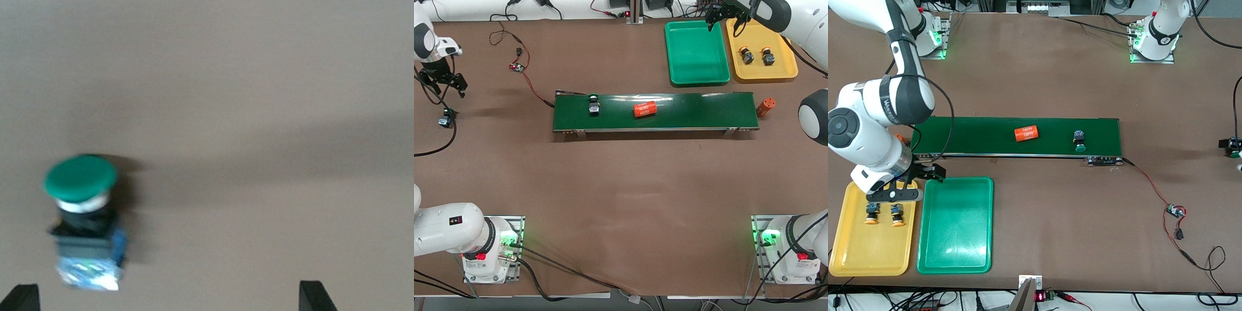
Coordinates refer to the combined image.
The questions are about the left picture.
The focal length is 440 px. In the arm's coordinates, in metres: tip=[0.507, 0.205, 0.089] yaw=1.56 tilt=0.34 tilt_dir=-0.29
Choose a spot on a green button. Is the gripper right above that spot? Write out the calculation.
Green button: at (85, 225)
Going straight down, the gripper lands at: (198, 163)
Gap right in the image ≈ -0.062 m
Gap up in the image ≈ -0.027 m
Image right, in the arm's axes = (cos(yaw), sin(yaw)) = (cos(1.56), sin(1.56)) = (0.011, 1.000)
Image up, in the arm's axes = (-sin(yaw), cos(yaw)) = (-1.000, 0.011)
Move = gap right × image right + gap up × image up = -0.062 × (0.011, 1.000) + (-0.027) × (-1.000, 0.011) = (0.026, -0.062) m
Target = tip + move = (0.507, 0.205) + (0.026, -0.062) = (0.533, 0.143) m
Distance to move = √(0.026² + (-0.062)²) = 0.067 m
Lined up (within 0.02 m)? 0.067 ≥ 0.02, so no
